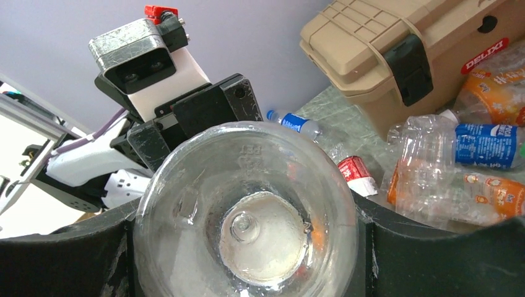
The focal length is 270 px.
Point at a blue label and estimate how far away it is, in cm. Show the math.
Position in the image: (487, 142)
Endpoints: (485, 166), (487, 124)
Span in the image = √((487 − 485)² + (166 − 124)²) = 42 px
True span ≈ 5.9 cm
Depth = focal length × true span / span in the image = 270 × 5.9 / 42 = 37.9 cm
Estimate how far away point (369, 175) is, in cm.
46.2
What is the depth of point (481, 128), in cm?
38.2
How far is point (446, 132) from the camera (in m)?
0.37
